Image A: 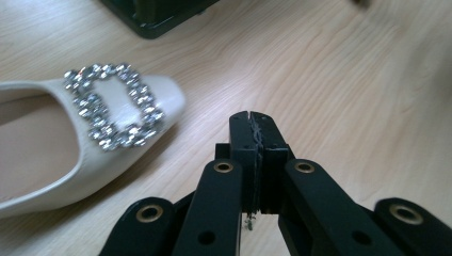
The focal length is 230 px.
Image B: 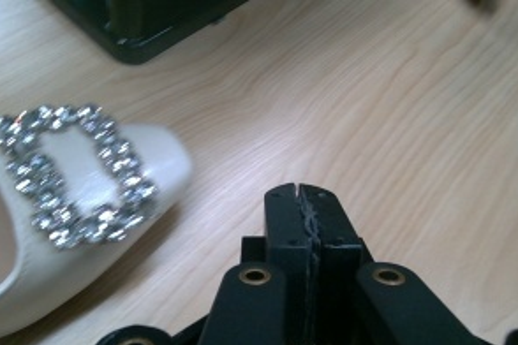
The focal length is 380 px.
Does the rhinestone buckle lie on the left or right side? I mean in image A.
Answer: Left.
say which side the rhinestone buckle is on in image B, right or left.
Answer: Left.
